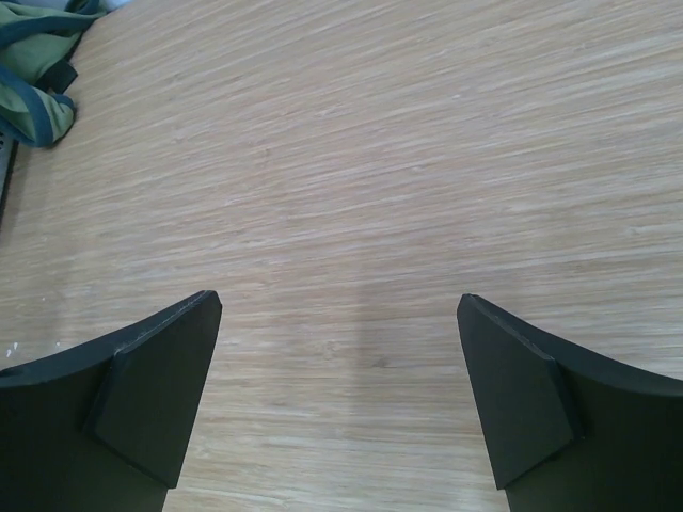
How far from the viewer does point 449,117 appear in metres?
0.28

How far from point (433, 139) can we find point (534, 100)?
0.06 metres

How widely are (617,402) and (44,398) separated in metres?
0.09

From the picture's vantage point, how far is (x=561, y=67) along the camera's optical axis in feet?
0.83

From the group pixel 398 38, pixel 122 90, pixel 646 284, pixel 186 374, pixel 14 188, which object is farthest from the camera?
pixel 14 188

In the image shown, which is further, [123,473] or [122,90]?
[122,90]

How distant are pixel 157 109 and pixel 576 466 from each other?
1.506 ft

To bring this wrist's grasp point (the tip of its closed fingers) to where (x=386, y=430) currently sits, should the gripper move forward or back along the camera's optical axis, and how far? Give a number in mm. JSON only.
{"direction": "forward", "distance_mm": 81}

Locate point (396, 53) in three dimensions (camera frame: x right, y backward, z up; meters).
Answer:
(0.040, -0.313, 0.152)

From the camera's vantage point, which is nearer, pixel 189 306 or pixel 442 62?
pixel 189 306

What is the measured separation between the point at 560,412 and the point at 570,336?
5.71 inches

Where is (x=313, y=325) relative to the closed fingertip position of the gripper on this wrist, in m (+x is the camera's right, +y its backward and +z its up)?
(-0.016, -0.121, -0.027)

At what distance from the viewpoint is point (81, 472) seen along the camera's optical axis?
7.5 cm

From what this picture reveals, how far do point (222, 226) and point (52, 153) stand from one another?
30.5 cm

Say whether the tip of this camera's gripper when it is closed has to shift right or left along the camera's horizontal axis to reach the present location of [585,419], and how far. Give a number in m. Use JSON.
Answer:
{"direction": "right", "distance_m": 0.046}

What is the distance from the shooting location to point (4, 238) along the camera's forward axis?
0.47m

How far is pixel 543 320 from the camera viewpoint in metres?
0.21

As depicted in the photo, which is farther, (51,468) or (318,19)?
(318,19)

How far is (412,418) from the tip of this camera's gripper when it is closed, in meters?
0.11

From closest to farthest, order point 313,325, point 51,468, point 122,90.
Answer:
point 51,468 → point 313,325 → point 122,90

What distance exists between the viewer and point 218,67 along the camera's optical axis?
1.320ft

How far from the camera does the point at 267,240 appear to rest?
0.31m

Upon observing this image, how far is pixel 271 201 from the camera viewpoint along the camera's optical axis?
319mm

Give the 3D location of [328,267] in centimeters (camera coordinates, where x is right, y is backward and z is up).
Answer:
(-1.0, -27.9, -0.8)

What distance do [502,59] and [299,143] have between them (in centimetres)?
15.4

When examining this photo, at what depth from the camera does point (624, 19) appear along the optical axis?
24.7cm

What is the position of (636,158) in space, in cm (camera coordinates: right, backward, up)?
(15.6, -22.0, 5.2)
